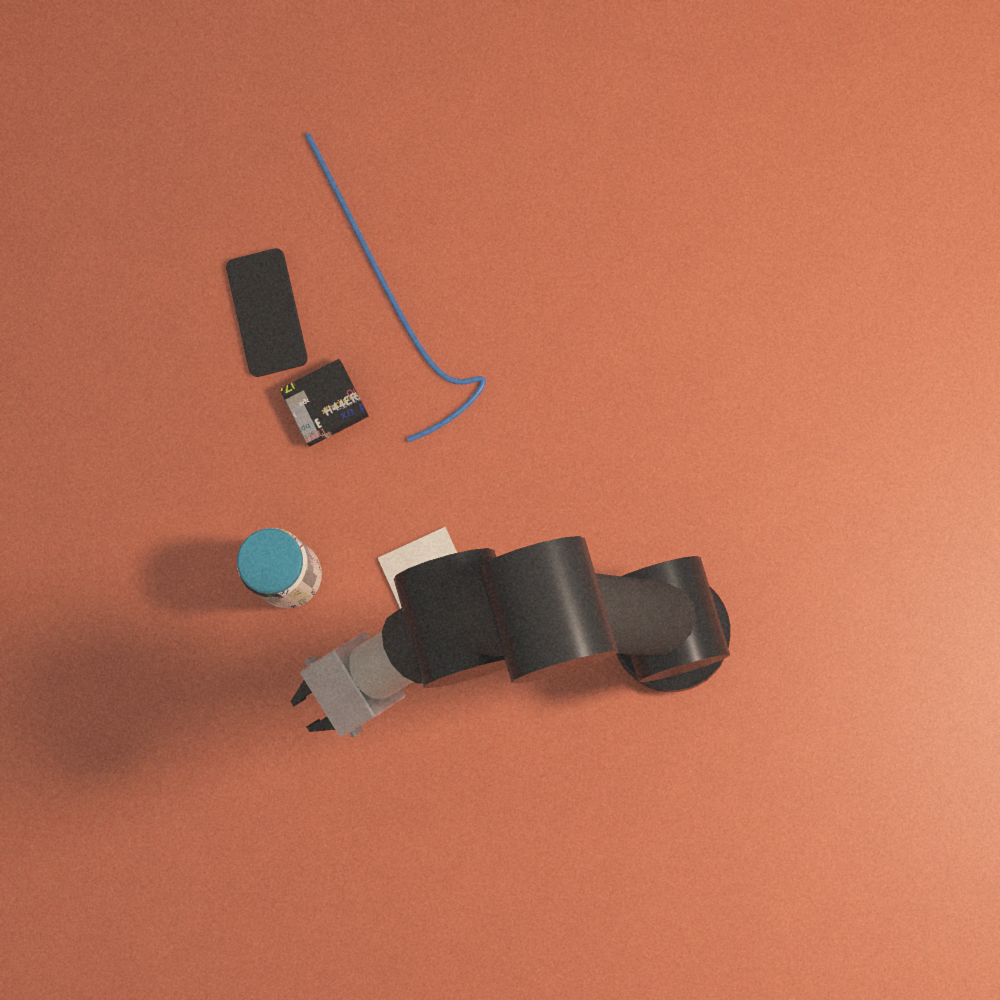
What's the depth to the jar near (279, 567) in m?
2.59

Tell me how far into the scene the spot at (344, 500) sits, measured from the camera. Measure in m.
2.73

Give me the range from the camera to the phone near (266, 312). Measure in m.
2.76

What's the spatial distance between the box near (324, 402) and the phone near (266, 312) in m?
0.13

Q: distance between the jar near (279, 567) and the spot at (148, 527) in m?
0.23

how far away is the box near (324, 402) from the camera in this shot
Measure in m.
2.73

